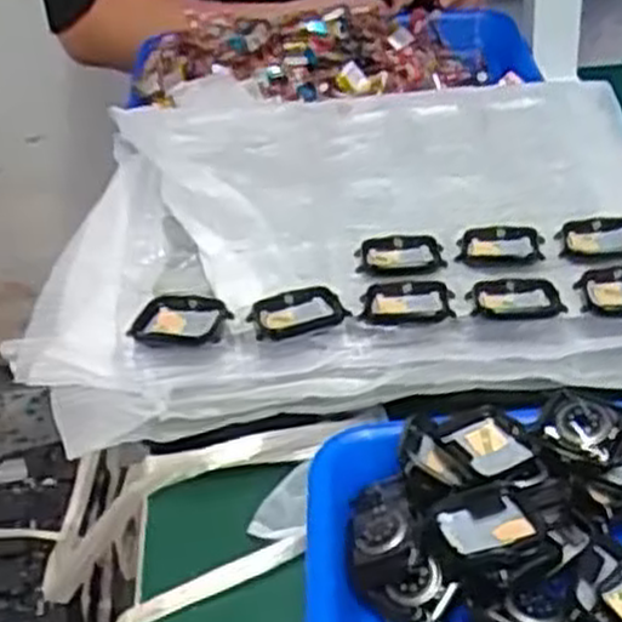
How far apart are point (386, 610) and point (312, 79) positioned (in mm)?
445

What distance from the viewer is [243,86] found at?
0.700 meters

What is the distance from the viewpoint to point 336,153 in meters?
0.622

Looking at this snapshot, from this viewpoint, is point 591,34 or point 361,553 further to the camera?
point 591,34

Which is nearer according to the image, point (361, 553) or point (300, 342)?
point (361, 553)

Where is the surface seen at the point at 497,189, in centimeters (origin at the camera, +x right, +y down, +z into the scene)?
(11.1, -7.2, 56.8)

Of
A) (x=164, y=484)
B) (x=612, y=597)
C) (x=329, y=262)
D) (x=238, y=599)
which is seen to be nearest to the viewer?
(x=612, y=597)

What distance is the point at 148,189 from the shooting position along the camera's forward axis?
0.635 m

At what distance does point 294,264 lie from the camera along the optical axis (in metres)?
0.534

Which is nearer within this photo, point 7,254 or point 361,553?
point 361,553

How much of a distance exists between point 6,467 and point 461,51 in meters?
0.757

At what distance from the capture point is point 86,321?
1.711 ft

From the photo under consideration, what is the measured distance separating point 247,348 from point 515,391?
13.7 centimetres

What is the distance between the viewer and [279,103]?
691 mm

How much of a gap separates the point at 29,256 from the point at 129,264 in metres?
1.068

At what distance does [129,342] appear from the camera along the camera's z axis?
1.640ft

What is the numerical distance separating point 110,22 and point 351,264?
52.9cm

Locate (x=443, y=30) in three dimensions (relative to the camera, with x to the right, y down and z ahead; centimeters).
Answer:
(11.1, -23.4, 81.7)

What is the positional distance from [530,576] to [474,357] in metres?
0.127

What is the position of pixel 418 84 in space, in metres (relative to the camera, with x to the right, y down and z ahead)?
(0.078, -0.162, 0.701)

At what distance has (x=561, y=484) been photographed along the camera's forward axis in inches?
16.36

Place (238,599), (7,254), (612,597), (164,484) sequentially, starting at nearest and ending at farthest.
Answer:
1. (612,597)
2. (238,599)
3. (164,484)
4. (7,254)

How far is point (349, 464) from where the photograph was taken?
451 mm
